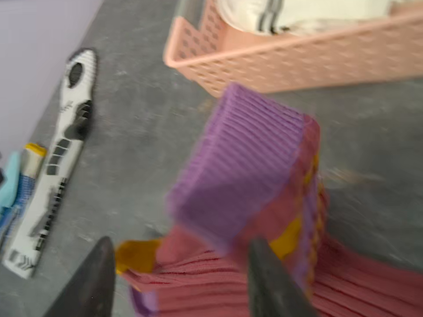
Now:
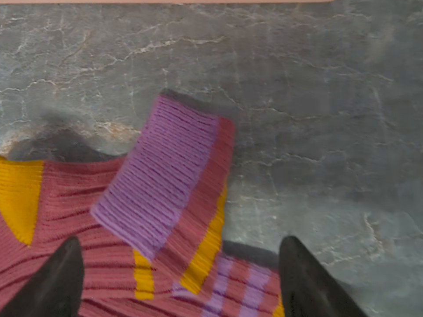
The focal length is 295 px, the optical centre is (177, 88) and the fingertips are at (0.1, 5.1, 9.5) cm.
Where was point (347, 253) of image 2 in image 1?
out of view
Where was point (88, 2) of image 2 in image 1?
[312, 87]
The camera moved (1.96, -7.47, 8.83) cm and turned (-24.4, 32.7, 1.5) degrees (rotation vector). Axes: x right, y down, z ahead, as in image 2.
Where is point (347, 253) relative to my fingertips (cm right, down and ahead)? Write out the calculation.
Match in image 1: out of view, so can't triangulate
Depth ≈ 16.3 cm
Right of the camera ≈ 9.4 cm
Down from the camera ≈ 8.5 cm
From the fingertips = (right, down, depth) - fingertips = (9.4, 8.5, 16.3) - (0.1, 5.1, 9.5) = (9.3, 3.4, 6.8) cm
If I closed now, would that point be between the fingertips? no
